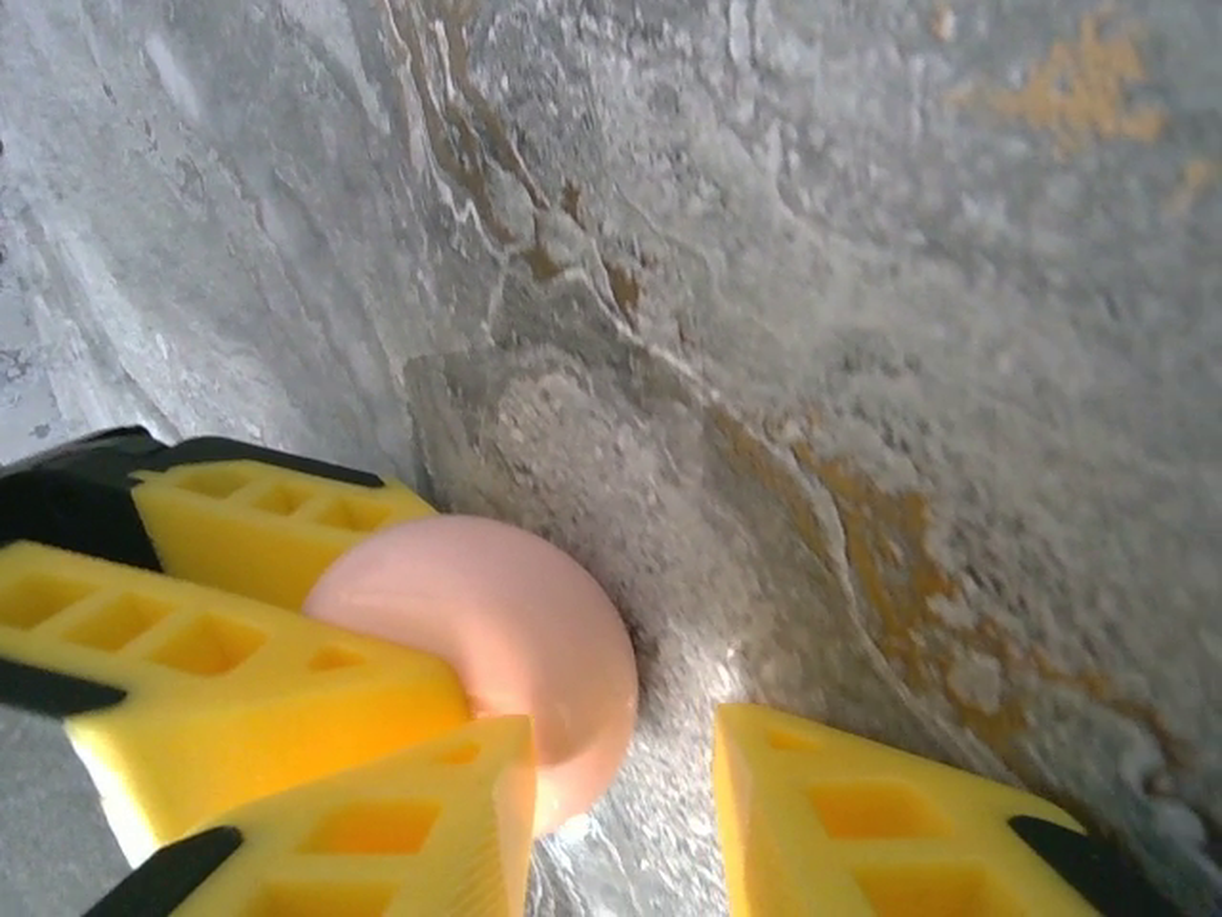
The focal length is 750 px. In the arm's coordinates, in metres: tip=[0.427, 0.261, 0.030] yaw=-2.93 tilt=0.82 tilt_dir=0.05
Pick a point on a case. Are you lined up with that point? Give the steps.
Case: at (516, 640)
Going straight down, the gripper lands at: (637, 731)
Gap right in the image ≈ -0.012 m
Gap up in the image ≈ 0.012 m
Image right, in the arm's axes = (cos(yaw), sin(yaw)) = (cos(-2.93), sin(-2.93)) = (-0.978, -0.210)
Image up, in the arm's axes = (-sin(yaw), cos(yaw)) = (0.210, -0.978)
Move = gap right × image right + gap up × image up = -0.012 × (-0.978, -0.210) + 0.012 × (0.210, -0.978) = (0.014, -0.009) m
Target = tip + move = (0.427, 0.261) + (0.014, -0.009) = (0.441, 0.252) m
Distance to move = √(0.014² + (-0.009)²) = 0.017 m
Lined up (within 0.02 m)? 0.017 < 0.02, so yes
